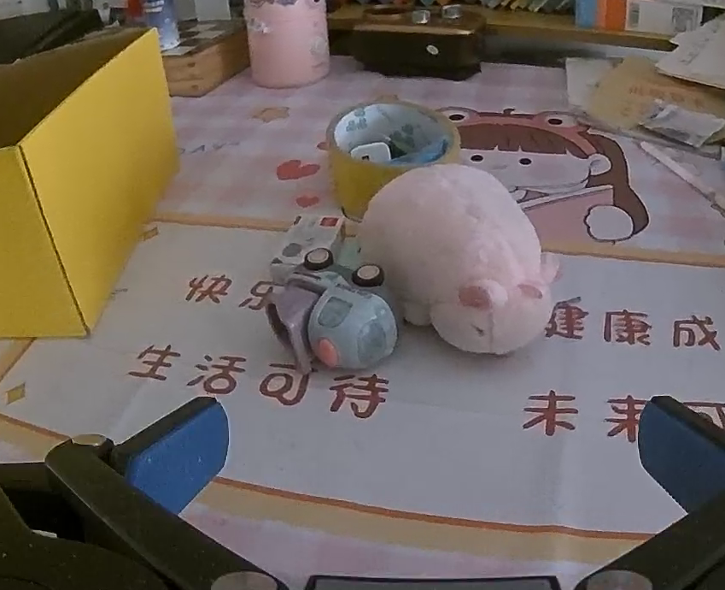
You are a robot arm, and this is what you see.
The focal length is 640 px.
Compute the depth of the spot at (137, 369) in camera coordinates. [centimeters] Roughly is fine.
32 cm

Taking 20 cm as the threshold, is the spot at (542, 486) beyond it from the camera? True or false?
True

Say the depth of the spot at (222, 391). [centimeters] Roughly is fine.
30 cm

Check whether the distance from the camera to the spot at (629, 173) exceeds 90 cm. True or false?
False

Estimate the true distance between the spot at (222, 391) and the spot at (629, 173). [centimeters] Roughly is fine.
33 cm

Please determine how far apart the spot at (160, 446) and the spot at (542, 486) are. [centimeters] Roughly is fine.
19 cm

